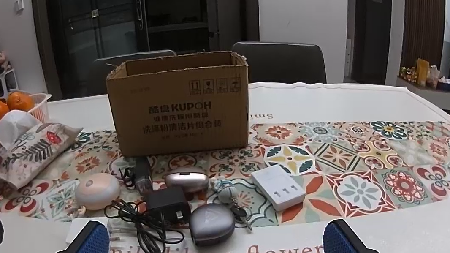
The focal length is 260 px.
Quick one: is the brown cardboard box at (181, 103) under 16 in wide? yes
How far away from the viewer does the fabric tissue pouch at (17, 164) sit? Its depth is about 14.6 in.
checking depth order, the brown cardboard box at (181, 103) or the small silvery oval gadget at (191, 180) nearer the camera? Going with the small silvery oval gadget.
